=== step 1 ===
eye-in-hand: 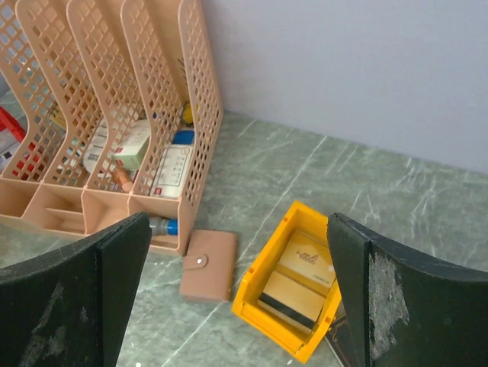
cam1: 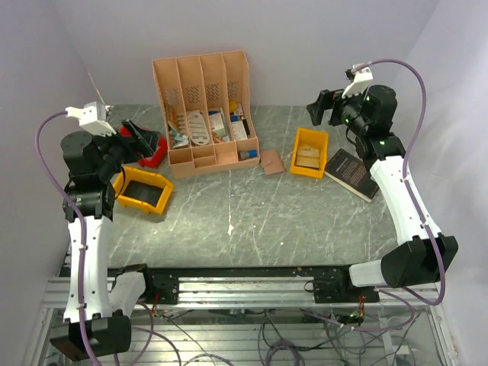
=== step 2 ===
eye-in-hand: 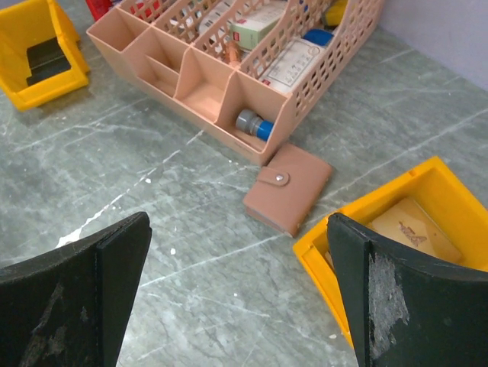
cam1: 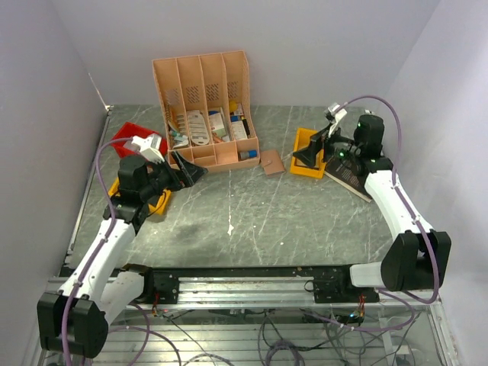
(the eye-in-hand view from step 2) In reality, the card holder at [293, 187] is 8.0 centimetres wide.
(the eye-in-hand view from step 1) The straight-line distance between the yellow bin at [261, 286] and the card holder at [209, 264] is 8.6 centimetres.
